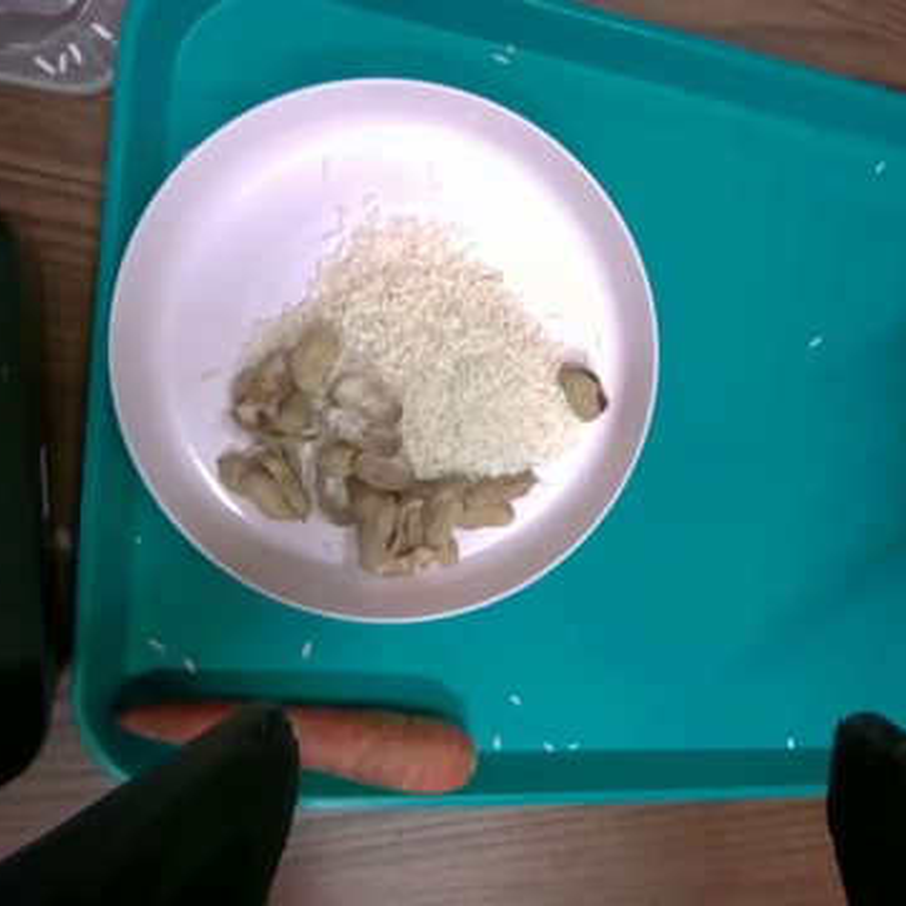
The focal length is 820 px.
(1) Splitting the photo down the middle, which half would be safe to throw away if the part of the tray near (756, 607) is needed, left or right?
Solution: left
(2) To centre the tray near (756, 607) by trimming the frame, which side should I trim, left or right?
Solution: left
